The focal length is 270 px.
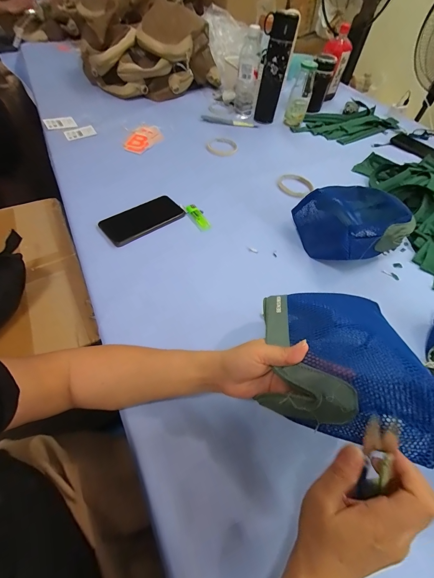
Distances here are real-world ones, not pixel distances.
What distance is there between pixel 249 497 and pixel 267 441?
59 mm

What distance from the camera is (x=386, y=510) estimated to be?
0.695 ft

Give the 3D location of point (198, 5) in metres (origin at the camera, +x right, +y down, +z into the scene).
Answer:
(-0.100, -1.516, 1.412)

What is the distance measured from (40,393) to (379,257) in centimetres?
61.9

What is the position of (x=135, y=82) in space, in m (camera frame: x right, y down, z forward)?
(-0.269, -0.681, 0.872)

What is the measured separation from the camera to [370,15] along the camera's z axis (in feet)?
3.697

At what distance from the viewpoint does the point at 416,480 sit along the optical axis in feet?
0.709

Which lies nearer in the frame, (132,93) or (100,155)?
(100,155)

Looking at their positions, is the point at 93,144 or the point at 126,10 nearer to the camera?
the point at 93,144

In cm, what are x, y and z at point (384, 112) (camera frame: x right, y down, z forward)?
(62.9, -66.6, 102.2)

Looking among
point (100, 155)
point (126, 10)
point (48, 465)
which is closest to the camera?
point (48, 465)

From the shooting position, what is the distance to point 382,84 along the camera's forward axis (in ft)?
5.482

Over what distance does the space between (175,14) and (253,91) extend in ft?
1.070

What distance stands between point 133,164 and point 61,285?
16.68 inches

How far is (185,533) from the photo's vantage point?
289 millimetres

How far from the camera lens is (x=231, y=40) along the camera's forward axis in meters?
1.021

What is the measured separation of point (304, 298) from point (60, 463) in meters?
0.425

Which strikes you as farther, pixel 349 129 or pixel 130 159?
pixel 349 129

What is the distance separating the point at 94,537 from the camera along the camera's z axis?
357 mm

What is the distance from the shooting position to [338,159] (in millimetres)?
790

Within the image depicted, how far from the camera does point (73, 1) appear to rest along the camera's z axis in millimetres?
1176

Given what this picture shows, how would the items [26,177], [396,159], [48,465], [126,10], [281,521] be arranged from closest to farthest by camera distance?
[281,521] < [48,465] < [396,159] < [126,10] < [26,177]

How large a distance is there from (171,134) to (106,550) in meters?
0.906
